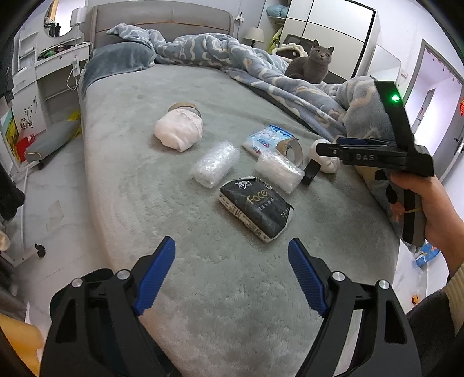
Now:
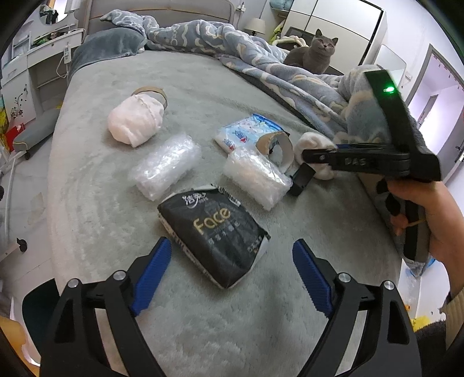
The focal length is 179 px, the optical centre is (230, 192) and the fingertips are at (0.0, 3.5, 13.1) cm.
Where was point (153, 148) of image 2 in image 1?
[201, 152]
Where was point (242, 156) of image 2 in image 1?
[268, 156]
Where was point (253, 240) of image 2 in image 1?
[284, 210]
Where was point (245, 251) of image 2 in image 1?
[280, 216]
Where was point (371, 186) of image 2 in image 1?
[369, 177]
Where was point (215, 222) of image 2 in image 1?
[259, 198]
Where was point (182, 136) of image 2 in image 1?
[225, 142]
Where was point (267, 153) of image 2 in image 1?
[285, 154]
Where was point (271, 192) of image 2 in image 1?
[291, 180]
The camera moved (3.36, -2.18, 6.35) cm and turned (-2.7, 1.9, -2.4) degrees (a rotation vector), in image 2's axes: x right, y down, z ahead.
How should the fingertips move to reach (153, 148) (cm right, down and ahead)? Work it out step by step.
Match in image 1: (201, 152)
Lens distortion: too large to triangulate
Depth by eye ≈ 18.1 cm
Right of the camera ≈ -8.6 cm
Down from the camera ≈ -4.8 cm
From the fingertips = (right, down, depth) − fingertips = (-8.6, -4.8, 18.1) − (0.0, 3.5, 13.1) = (-8.6, -8.3, 5.0) cm
If I closed now, would that point be between the fingertips? no
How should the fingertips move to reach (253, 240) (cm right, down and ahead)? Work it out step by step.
Match in image 1: (284, 210)
Lens distortion: small
Corrected for the turn = (284, 210) rotated by (2.7, -1.9, 2.4) degrees = (277, 203)
Shift in y = 203 − 240 = -37 px
Pixels from centre = 203 − 192 = 11 px
Depth = (focal length × move down − pixels from centre × move ahead) / shift = (179 × (-2.18) − 11 × 6.35) / (-37) = (-390.22 − 69.85) / (-37) = -460.07 / (-37) = 12.4 cm
Right of the camera ≈ 1.7 cm
Down from the camera ≈ 3.5 cm
From the fingertips = (right, down, depth) − fingertips = (1.7, 3.5, 12.4) − (0.0, 3.5, 13.1) = (1.7, 0.0, -0.7) cm
If I closed now, would that point be between the fingertips? yes
